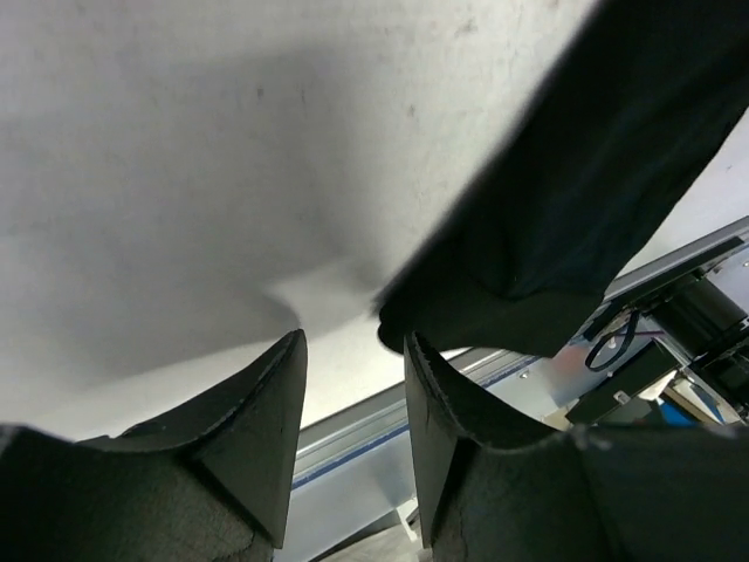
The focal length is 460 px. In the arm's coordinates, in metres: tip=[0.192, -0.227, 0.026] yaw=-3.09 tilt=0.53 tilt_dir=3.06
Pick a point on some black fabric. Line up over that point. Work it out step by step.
Black fabric: pixel (640, 102)
Where the gripper would land: (335, 304)
Offset right in the image: about 0.081 m
Offset up in the image: about 0.064 m
Image right, in the arm's axes = (cos(yaw), sin(yaw)) = (cos(-3.09), sin(-3.09)) = (-0.999, -0.052)
Image up, in the arm's axes = (-sin(yaw), cos(yaw)) = (0.052, -0.999)
Move = offset right * image right + offset up * image up = 0.081 * (-0.999, -0.052) + 0.064 * (0.052, -0.999) = (-0.078, -0.068) m
New position = tip + move = (0.192, -0.227) + (-0.078, -0.068) = (0.114, -0.295) m
Distance to move = sqrt((-0.078)^2 + (-0.068)^2) = 0.103 m
Lined up to begin with (within 0.02 m)? 0.103 >= 0.02, so no
